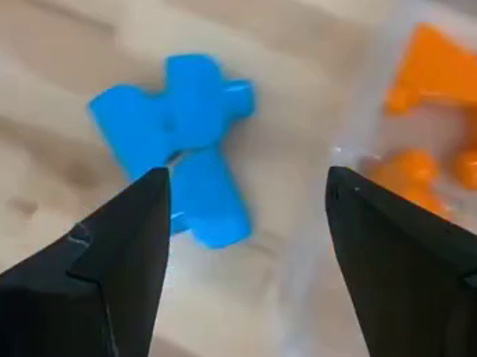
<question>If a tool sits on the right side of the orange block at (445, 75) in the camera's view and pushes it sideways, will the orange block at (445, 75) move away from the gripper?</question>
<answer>No.</answer>
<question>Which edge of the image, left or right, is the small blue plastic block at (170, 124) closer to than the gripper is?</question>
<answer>Left.</answer>
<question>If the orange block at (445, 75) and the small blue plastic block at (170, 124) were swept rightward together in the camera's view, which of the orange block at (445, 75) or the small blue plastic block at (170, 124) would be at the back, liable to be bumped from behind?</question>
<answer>The small blue plastic block.</answer>
